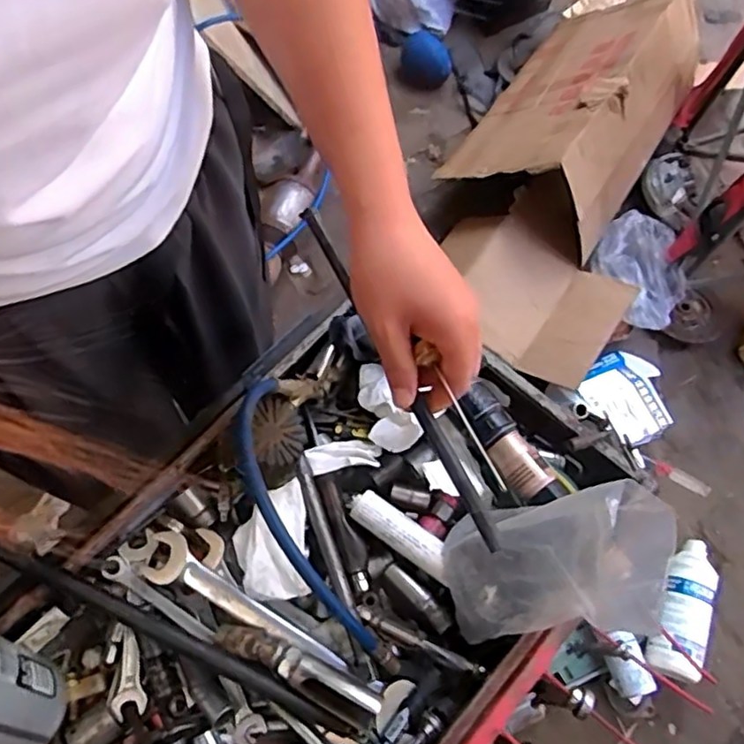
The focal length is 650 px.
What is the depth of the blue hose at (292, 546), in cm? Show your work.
Edge pixels: (262, 379), (387, 670)
True size ≈ 26.0 cm
Apparent size = √((387 − 262)² + (670 − 379)²) = 317 px
Distance from the camera = focal length × true size ÷ apparent size = 650 × 26.0 ÷ 317 = 53.3 cm
